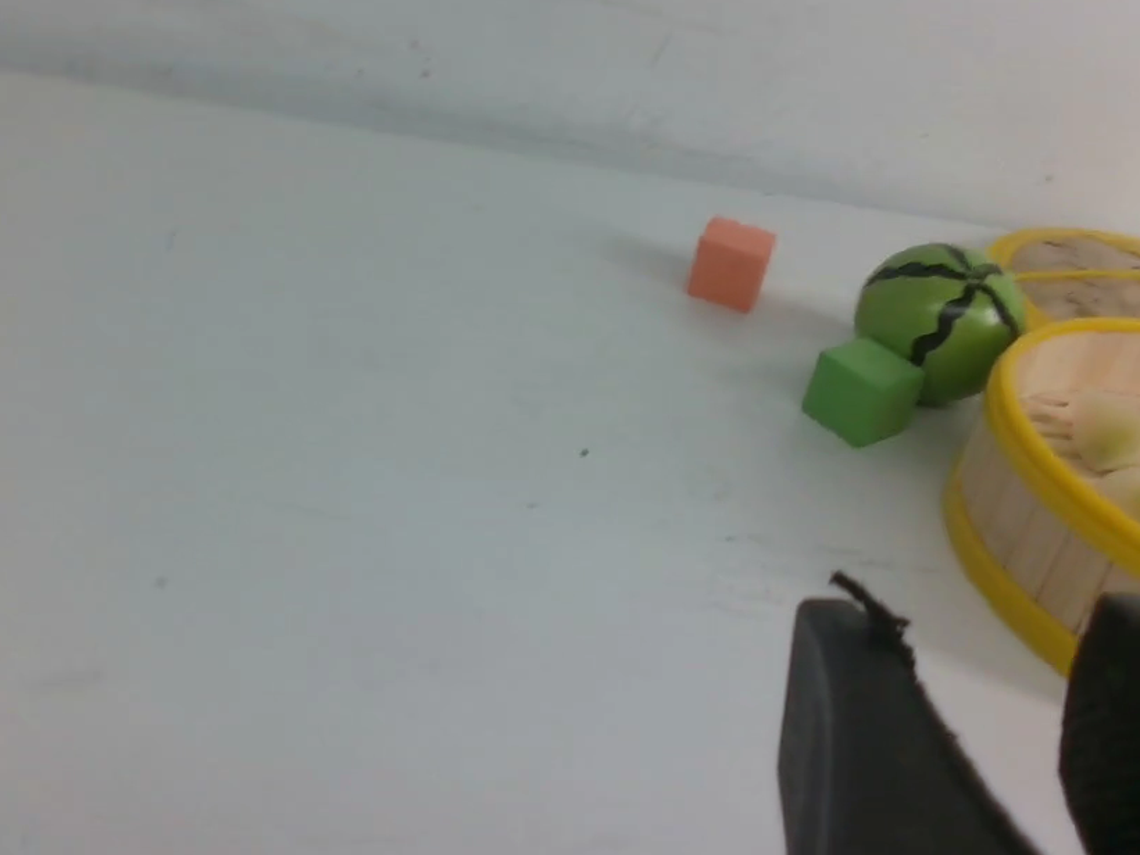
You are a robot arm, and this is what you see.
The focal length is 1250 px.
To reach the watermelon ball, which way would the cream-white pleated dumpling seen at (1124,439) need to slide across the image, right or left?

Left

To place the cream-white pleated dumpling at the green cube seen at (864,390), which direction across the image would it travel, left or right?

Left

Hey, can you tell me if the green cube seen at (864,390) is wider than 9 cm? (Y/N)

N

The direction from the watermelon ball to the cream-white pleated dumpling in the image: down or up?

Down

